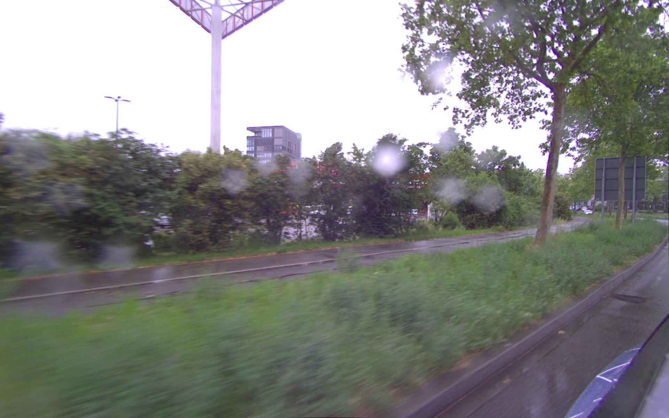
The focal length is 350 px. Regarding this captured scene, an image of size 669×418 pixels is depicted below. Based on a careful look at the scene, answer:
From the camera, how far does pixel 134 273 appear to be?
8.97m

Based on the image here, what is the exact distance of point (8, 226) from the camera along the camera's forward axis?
714 centimetres

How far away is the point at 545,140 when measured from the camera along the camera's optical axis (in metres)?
22.7

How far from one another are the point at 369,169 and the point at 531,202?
923 inches

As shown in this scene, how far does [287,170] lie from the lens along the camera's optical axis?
45.4ft

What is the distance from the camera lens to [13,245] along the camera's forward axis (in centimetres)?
751

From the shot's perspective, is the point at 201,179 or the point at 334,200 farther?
the point at 334,200

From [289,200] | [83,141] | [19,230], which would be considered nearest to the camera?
[19,230]

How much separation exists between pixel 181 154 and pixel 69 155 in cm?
310

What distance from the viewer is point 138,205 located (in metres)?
9.30

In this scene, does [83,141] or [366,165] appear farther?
[366,165]

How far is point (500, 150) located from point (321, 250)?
113ft

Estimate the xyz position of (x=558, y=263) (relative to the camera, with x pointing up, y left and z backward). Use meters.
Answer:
(-1.06, -4.31, -6.52)

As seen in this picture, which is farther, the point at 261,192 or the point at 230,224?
the point at 261,192

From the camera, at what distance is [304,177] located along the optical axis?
1493 cm

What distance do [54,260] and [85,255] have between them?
688mm

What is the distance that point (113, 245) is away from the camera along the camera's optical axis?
946 centimetres

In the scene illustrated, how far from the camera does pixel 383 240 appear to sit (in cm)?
1461

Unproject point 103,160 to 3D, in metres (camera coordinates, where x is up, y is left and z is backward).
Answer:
(1.07, 5.66, -8.64)

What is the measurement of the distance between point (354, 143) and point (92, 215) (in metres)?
12.4

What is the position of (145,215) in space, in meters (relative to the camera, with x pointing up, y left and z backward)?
(-0.26, 4.85, -9.10)

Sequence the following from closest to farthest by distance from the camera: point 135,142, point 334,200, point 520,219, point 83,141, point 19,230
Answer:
point 19,230
point 83,141
point 135,142
point 334,200
point 520,219

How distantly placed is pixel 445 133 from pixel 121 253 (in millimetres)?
33540
